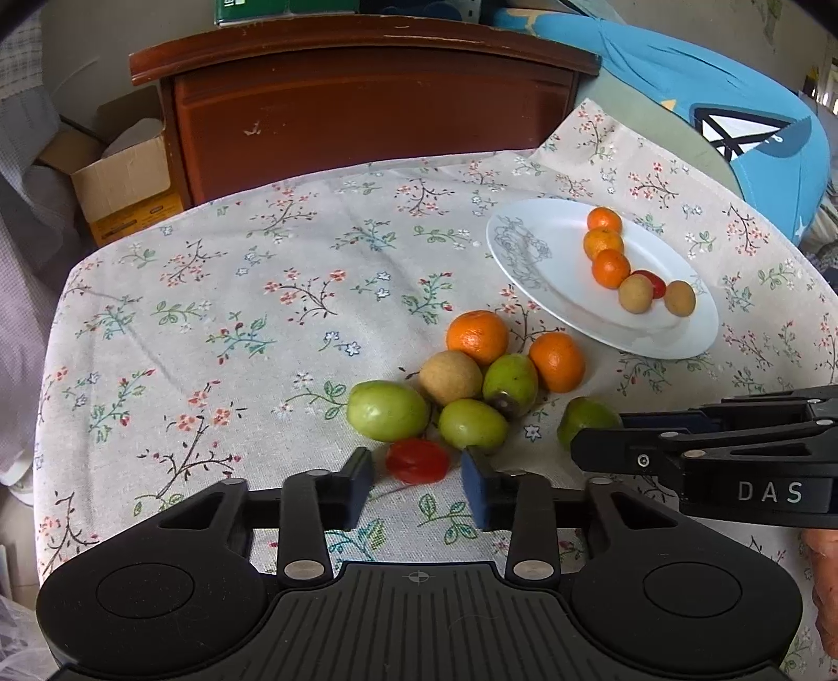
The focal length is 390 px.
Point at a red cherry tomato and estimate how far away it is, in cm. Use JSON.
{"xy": [417, 462], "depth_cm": 15.8}
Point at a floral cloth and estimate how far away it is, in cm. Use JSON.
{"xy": [210, 346], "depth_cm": 20.5}
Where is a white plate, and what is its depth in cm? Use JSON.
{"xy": [533, 237], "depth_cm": 30.1}
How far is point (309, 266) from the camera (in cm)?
25.7
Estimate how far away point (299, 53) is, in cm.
23.2
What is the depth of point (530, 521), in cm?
7.8
